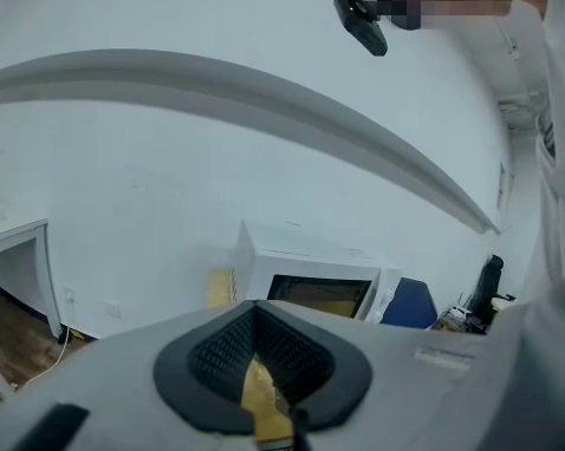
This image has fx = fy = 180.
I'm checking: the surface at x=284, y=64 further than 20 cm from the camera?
yes

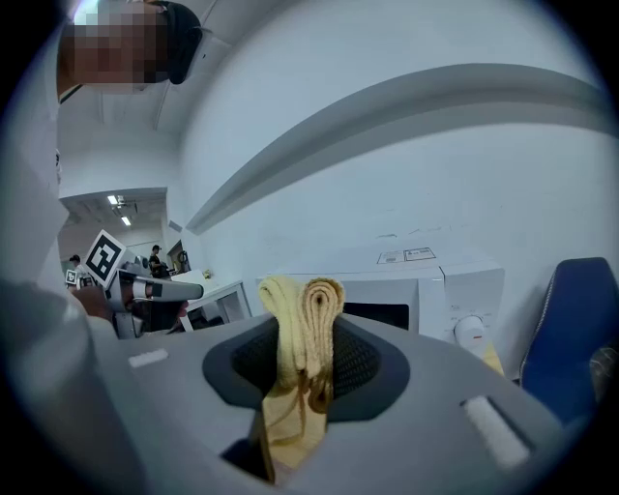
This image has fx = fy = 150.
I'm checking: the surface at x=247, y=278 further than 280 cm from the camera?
no

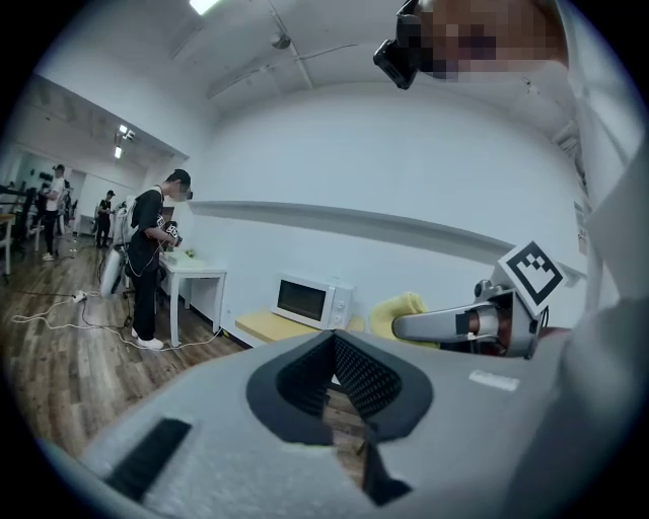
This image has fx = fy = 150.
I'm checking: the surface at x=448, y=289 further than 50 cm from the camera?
yes

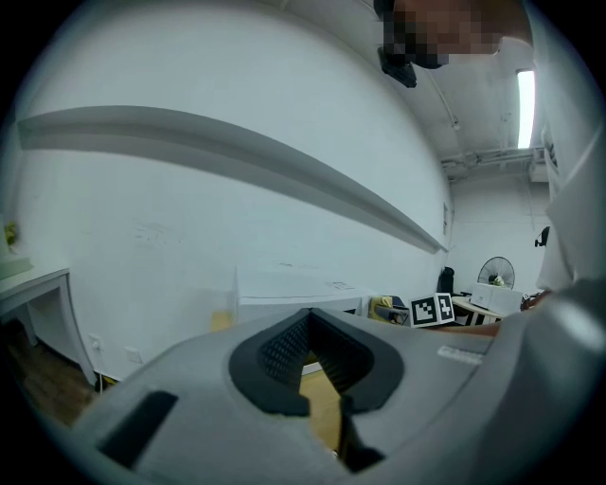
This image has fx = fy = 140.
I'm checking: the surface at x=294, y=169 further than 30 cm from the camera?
yes

